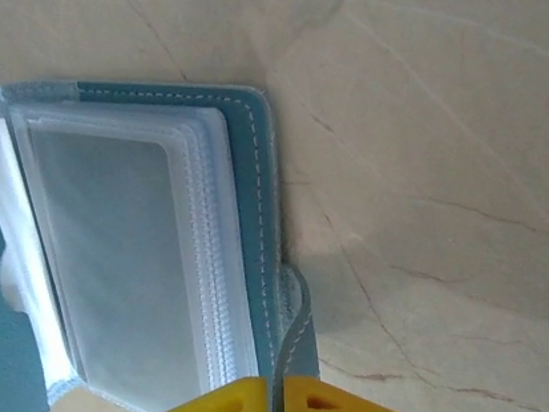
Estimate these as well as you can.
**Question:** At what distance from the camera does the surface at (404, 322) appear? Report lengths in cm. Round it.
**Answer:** around 11 cm

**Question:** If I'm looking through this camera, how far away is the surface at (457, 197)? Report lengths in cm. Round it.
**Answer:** around 10 cm

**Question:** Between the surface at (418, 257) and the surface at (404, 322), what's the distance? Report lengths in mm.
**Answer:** around 17 mm

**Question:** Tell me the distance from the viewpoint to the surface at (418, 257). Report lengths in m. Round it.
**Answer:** around 0.11 m

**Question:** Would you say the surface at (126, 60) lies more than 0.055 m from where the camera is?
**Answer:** yes

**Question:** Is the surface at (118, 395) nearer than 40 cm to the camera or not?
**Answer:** yes

